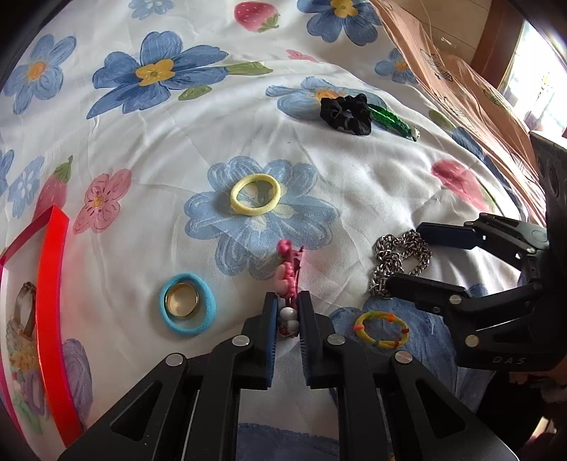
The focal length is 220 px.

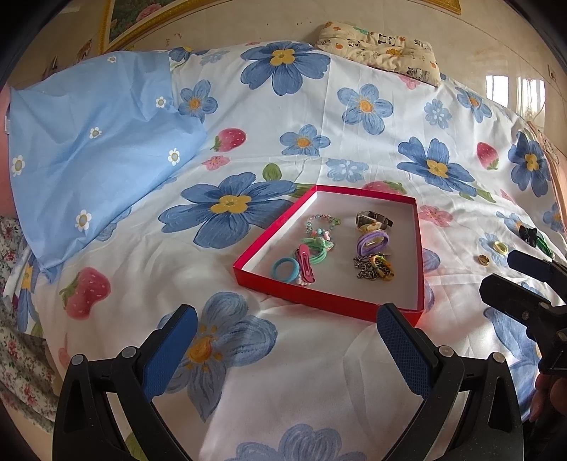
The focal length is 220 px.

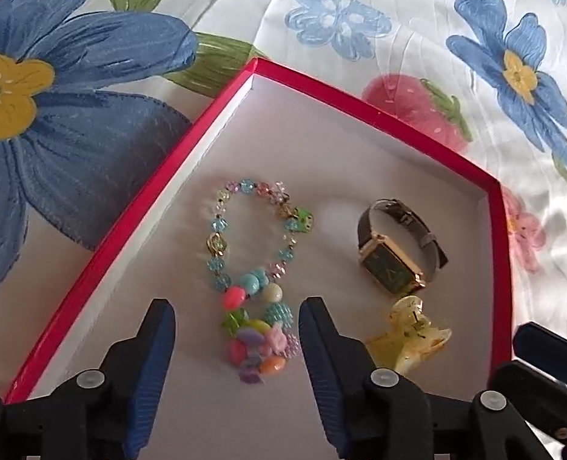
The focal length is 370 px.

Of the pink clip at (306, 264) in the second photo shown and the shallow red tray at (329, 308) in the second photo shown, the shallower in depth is the shallow red tray.
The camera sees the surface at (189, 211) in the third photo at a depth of 0.19 m.
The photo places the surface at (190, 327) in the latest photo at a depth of 0.16 m.
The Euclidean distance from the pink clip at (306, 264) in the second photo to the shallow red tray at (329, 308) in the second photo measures 0.08 m.
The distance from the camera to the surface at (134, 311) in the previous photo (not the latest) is 0.21 m.
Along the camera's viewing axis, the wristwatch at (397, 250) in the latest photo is 0.19 m out.
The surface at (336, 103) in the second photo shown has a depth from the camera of 0.54 m.
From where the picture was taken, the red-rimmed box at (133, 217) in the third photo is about 0.16 m away.
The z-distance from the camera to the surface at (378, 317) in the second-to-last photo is 0.11 m.
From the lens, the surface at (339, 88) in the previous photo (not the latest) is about 0.52 m away.
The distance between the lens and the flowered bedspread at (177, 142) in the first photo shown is 0.18 m.
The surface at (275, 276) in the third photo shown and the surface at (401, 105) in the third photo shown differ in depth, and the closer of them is the surface at (275, 276) in the third photo shown.
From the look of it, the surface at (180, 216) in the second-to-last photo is 0.39 m from the camera.
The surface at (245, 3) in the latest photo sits 0.29 m from the camera.
